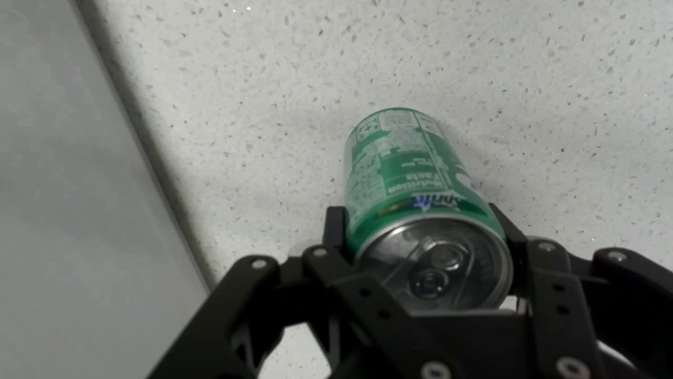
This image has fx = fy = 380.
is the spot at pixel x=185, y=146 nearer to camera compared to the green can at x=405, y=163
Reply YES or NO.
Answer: NO
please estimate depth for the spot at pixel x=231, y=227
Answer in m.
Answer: 0.252 m
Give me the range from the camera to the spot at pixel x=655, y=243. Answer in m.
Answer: 0.248 m
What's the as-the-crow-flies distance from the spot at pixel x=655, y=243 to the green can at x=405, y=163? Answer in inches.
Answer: 8.2 in
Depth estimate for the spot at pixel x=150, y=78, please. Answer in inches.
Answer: 8.1 in
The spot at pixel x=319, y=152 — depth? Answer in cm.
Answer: 22.4 cm
